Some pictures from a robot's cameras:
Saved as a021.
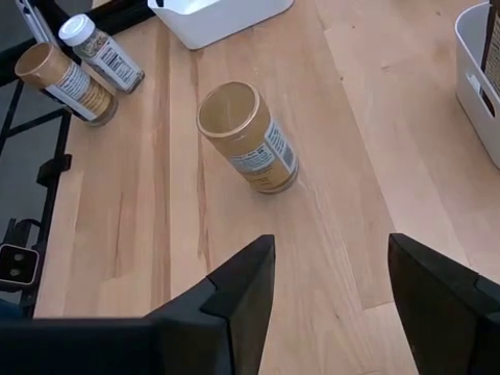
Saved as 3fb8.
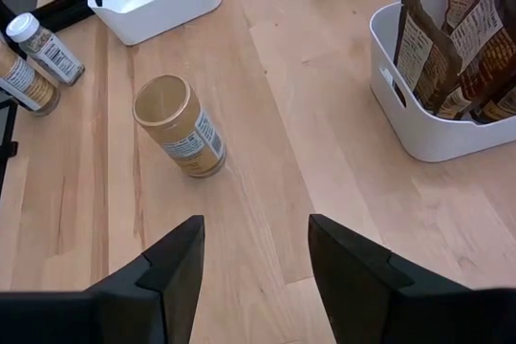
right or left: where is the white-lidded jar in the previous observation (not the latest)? left
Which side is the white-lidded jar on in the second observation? left
